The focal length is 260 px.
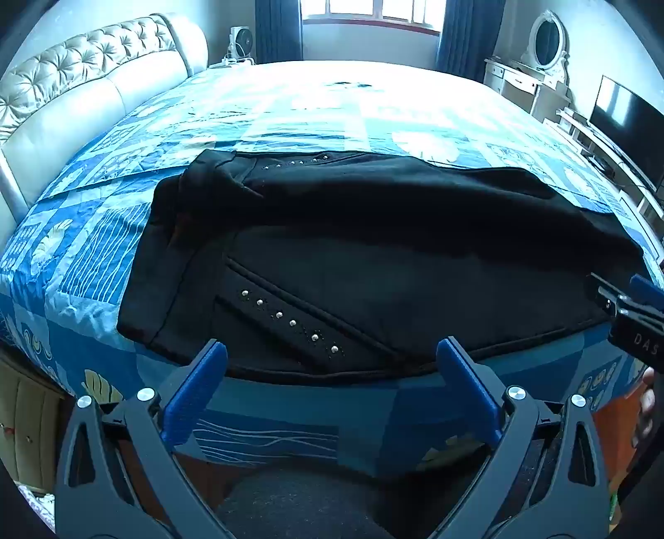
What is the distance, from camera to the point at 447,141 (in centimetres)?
40.8

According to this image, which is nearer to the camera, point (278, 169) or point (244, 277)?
point (244, 277)

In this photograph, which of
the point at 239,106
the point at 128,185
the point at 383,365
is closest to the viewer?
the point at 383,365

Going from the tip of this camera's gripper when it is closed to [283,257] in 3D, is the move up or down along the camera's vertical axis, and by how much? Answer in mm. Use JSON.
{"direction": "up", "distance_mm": 43}

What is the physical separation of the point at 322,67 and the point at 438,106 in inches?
28.97

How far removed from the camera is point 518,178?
278mm

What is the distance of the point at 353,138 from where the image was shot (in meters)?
0.385

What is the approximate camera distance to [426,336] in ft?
0.560

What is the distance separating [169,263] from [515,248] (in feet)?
1.164

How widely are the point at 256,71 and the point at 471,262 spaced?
1347mm

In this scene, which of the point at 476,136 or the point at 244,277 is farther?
the point at 476,136

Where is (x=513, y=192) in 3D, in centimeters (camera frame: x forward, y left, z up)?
(24.0, -21.7, 9.0)

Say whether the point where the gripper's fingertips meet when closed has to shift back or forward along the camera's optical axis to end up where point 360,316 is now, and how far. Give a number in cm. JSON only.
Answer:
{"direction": "forward", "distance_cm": 4.8}

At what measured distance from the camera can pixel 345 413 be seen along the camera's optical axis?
155mm

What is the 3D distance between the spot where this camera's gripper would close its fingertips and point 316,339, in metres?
0.040

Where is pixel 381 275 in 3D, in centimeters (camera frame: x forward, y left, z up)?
(20.1, -3.9, -0.6)

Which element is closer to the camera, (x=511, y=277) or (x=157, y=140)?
(x=511, y=277)

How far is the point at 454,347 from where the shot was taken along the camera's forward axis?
0.333ft

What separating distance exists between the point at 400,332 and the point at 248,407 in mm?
120

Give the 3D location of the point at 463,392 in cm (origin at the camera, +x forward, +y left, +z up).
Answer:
(8.3, -5.2, -5.0)

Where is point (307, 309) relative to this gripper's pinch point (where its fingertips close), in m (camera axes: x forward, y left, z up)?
(0.050, 0.017, 0.005)

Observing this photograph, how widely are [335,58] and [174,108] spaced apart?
2.478 m

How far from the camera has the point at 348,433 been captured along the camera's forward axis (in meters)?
0.150

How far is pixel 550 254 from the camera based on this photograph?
0.745ft

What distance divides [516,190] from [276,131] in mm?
405

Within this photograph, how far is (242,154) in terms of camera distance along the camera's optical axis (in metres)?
0.324

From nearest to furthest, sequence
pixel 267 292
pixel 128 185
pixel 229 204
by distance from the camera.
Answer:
1. pixel 267 292
2. pixel 229 204
3. pixel 128 185
